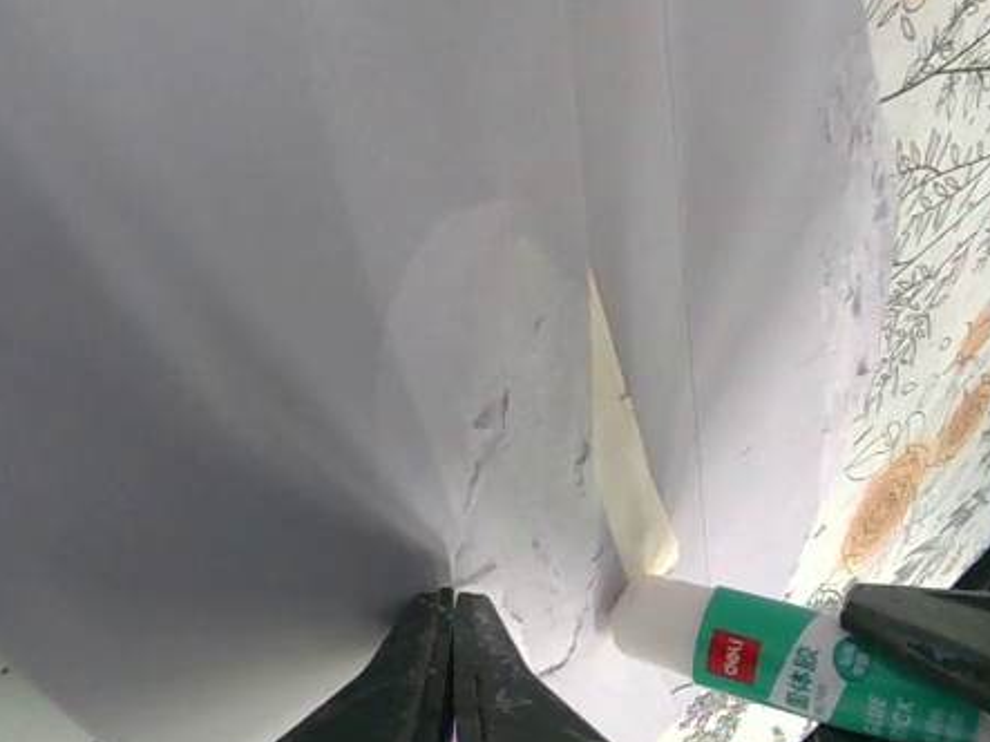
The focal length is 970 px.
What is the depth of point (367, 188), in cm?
10.5
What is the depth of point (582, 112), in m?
0.121
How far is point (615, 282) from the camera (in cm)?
14.2
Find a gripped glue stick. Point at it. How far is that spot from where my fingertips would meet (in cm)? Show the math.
Where the fingertips would meet: at (450, 614), depth ≈ 14.9 cm
Gripped glue stick: at (758, 649), depth ≈ 17.0 cm
Forward = object depth - fingertip depth = 17.0 - 14.9 = 2.1 cm
Right of the fingertips ≈ 5.4 cm
Down from the fingertips ≈ 0.9 cm
Distance = √(forward² + right² + down²) = √(2.1² + 5.4² + 0.9²) = 5.9 cm
